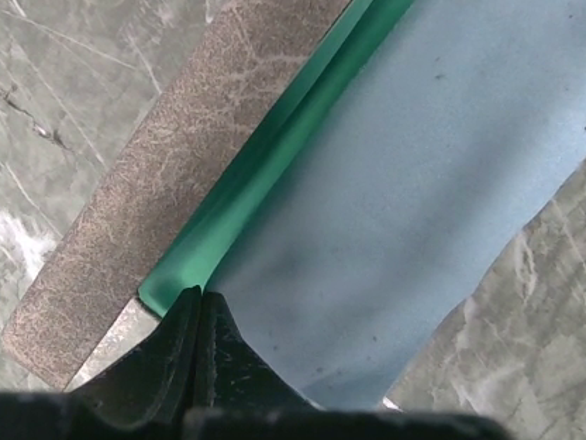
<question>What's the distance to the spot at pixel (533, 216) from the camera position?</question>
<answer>Approximately 167 millimetres.</answer>
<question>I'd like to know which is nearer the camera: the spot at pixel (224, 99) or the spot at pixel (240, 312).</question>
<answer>The spot at pixel (224, 99).</answer>
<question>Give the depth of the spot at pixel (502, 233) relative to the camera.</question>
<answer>Approximately 167 millimetres.</answer>
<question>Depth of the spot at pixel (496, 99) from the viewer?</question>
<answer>Approximately 160 millimetres.</answer>
